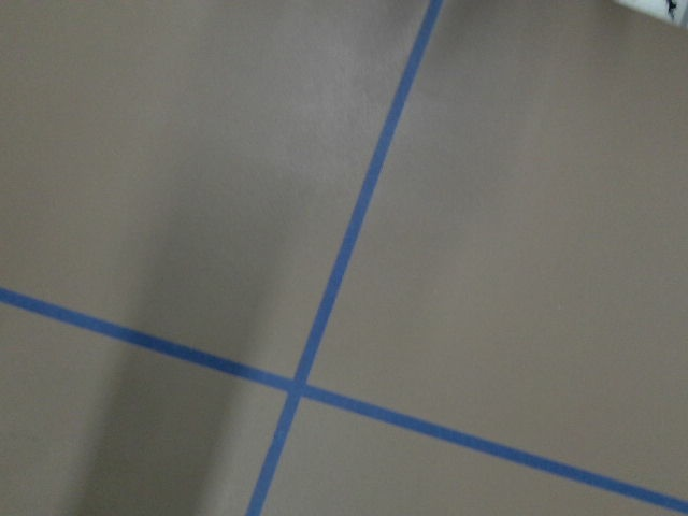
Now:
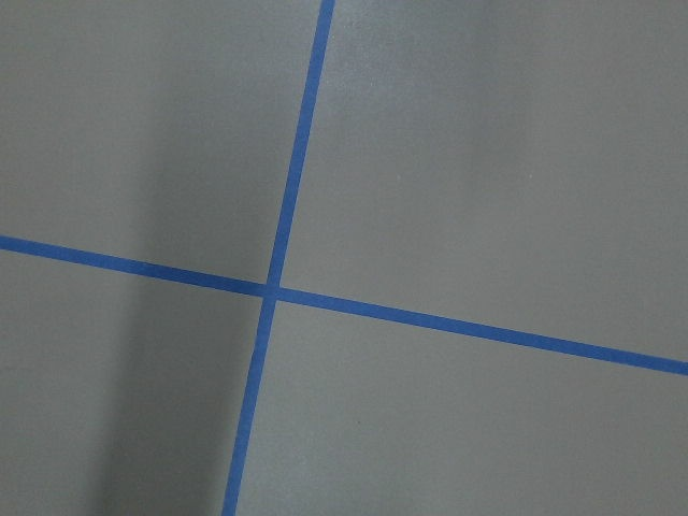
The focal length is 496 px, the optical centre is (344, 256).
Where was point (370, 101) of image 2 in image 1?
[417, 217]
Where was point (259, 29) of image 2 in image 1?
[324, 136]
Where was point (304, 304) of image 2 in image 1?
[328, 404]
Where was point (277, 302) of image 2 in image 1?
[302, 399]
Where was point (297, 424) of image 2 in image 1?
out of view
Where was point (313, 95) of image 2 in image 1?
[365, 204]
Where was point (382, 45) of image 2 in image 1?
[434, 168]
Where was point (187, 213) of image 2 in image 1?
[228, 298]
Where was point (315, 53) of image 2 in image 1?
[372, 165]
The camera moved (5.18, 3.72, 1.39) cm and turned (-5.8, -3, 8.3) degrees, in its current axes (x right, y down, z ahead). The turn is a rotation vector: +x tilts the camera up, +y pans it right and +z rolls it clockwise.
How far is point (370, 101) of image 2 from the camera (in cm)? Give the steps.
Match in image 1: (417, 217)
Lens distortion: small
Without the rotation = (417, 217) rotated by (5.8, 3, -8.3) degrees = (435, 153)
Shift in x = 435 − 370 = 65 px
Pixels from centre = 435 − 344 = 91 px
Depth = (focal length × move right − pixels from centre × move ahead) ÷ shift = (496 × 5.18 − 91 × 1.39) ÷ 65 = (2569.28 − 126.49) ÷ 65 = 2442.79 ÷ 65 = 37.6 cm
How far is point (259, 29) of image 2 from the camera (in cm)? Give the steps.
Match in image 1: (324, 136)
Lens distortion: small
Without the rotation = (324, 136) rotated by (5.8, 3, -8.3) degrees = (328, 84)
Shift in x = 328 − 259 = 69 px
Pixels from centre = 328 − 344 = -16 px
Depth = (focal length × move right − pixels from centre × move ahead) ÷ shift = (496 × 5.18 − (-16) × 1.39) ÷ 69 = (2569.28 − (-22.24)) ÷ 69 = 2591.52 ÷ 69 = 37.6 cm
